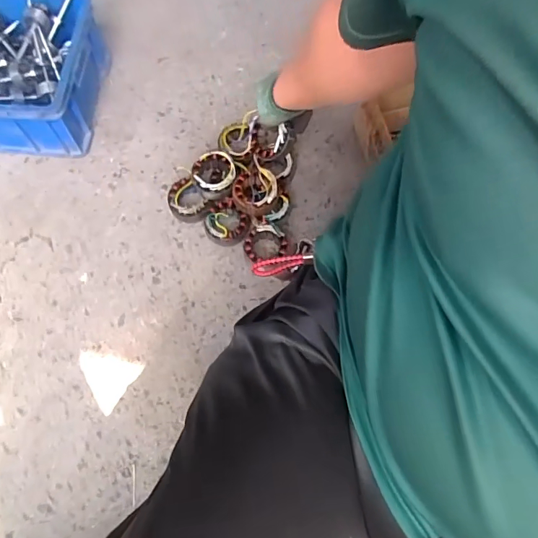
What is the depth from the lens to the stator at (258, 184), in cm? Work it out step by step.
Edges: (264, 167), (246, 214)
Actual size across the view ≈ 9.6 cm
Size in the image = √((264 − 246)² + (214 − 167)²) = 50 px
Focal length ≈ 430 px
Depth = focal length × actual size ÷ size in the image = 430 × 9.6 ÷ 50 = 82.6 cm
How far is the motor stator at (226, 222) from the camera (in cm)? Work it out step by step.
Edges: (209, 211), (240, 242)
Actual size across the view ≈ 8.5 cm
Size in the image = √((240 − 209)² + (242 − 211)²) = 44 px
Depth = focal length × actual size ÷ size in the image = 430 × 8.5 ÷ 44 = 83.1 cm
